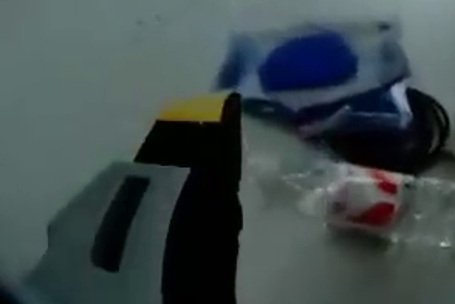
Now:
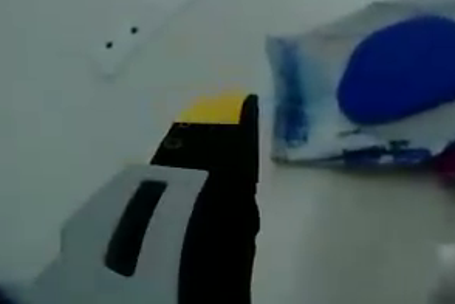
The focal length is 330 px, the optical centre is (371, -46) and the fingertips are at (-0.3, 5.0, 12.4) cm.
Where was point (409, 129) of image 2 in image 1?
[288, 96]
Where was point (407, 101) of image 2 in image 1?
[293, 79]
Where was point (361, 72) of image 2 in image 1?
[277, 60]
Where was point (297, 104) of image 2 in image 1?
[235, 71]
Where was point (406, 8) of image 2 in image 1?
[321, 27]
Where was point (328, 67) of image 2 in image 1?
[260, 55]
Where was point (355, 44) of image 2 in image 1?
[279, 43]
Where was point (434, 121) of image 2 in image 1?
[300, 94]
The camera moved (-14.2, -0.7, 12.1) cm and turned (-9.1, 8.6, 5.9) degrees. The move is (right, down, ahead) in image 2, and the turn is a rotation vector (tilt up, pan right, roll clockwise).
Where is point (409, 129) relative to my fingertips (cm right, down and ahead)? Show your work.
Same point in image 1: (288, 96)
Lens distortion: too large to triangulate
Estimated depth ≈ 19.2 cm
Right of the camera ≈ 2.4 cm
Down from the camera ≈ 11.4 cm
Offset = (right, down, depth) - fingertips = (2.4, 11.4, 19.2) - (-0.3, 5.0, 12.4) = (2.7, 6.4, 6.8) cm
Would closing now pinch that exact spot? no
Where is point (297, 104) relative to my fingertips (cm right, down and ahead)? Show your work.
Same point in image 1: (235, 71)
Lens distortion: too large to triangulate
Estimated depth ≈ 21.0 cm
Right of the camera ≈ -5.2 cm
Down from the camera ≈ 10.5 cm
Offset = (right, down, depth) - fingertips = (-5.2, 10.5, 21.0) - (-0.3, 5.0, 12.4) = (-4.9, 5.5, 8.6) cm
Would closing now pinch that exact spot? no
